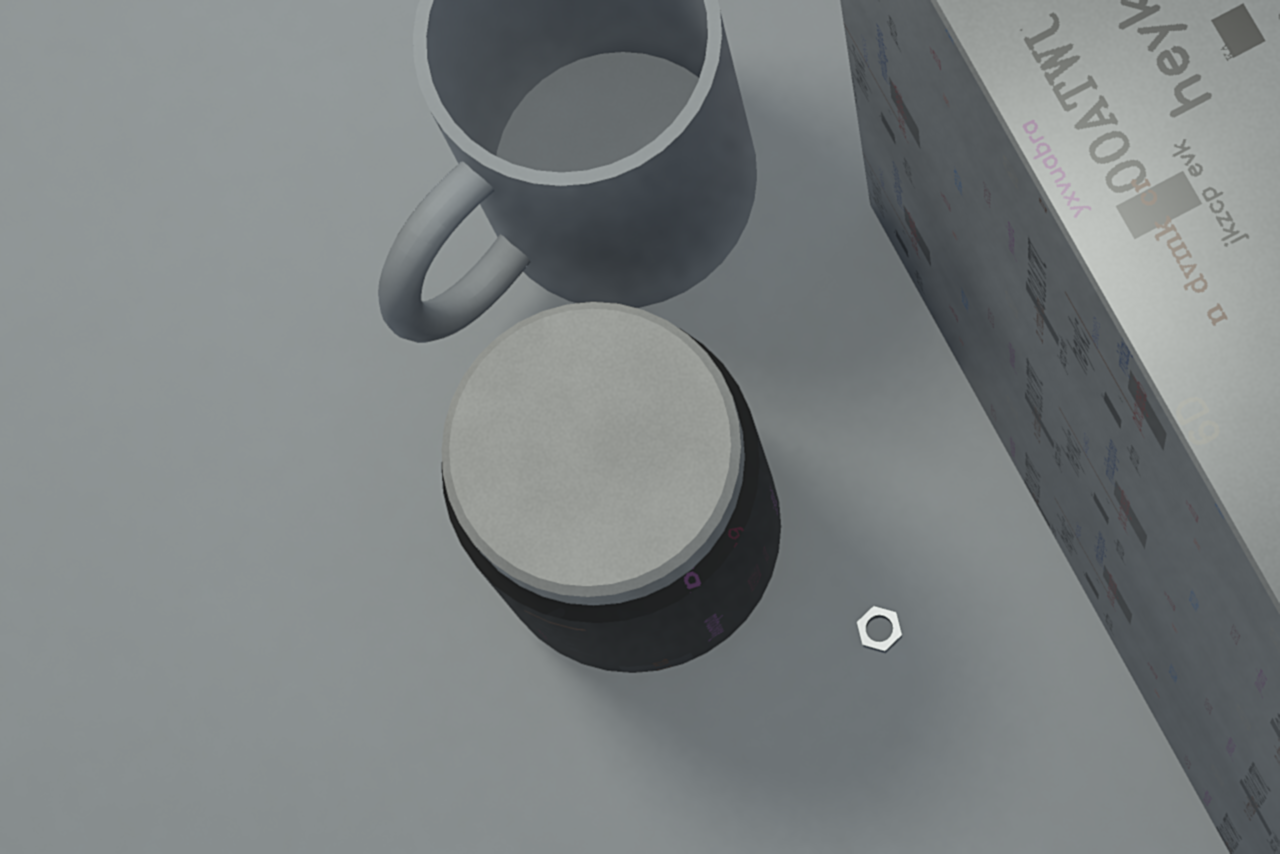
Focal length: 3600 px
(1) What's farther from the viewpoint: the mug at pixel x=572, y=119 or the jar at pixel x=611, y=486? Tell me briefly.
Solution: It would be the mug.
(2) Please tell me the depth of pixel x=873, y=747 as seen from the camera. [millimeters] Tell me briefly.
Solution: The camera is 867 mm from pixel x=873, y=747.
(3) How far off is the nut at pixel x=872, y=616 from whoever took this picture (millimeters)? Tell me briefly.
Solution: Estimated at 868 mm.
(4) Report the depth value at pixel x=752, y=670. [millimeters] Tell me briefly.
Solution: It's roughly 874 mm from the lens.
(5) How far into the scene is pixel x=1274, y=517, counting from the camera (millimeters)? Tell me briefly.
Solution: About 596 mm.
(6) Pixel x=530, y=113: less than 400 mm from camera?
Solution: no
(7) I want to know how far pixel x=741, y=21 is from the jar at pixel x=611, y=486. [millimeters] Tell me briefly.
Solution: Just about 174 mm.
